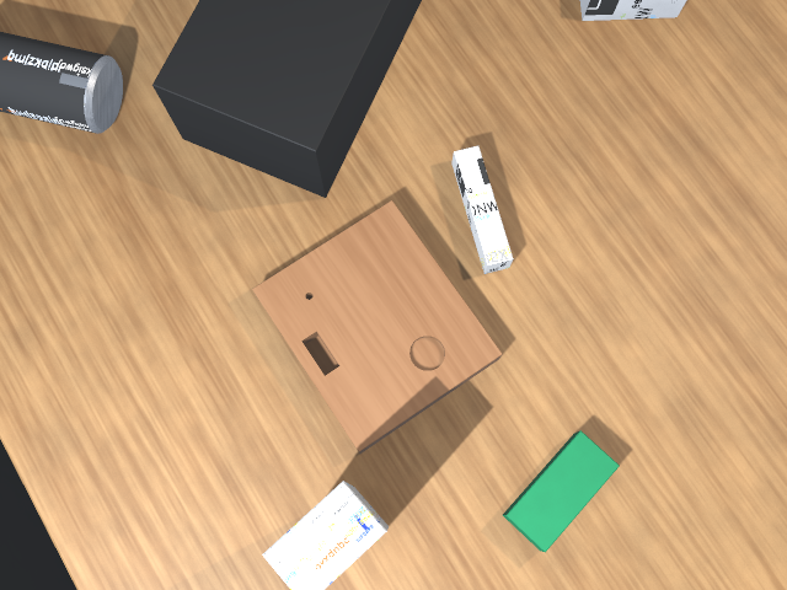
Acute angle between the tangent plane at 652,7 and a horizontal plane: 90 degrees
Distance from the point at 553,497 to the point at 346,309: 0.217m
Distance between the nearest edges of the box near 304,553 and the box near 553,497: 0.089m
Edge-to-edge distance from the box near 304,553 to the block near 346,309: 0.026m
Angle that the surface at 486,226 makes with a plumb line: 90 degrees
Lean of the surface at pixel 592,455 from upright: 90 degrees
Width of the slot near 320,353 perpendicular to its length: 0.014m
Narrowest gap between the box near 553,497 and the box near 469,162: 0.146m
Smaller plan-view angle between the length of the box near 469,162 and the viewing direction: 14 degrees
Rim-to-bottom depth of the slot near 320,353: 0.018m
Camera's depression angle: 76 degrees
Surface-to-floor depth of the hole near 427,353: 0.005m
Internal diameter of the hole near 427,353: 0.028m
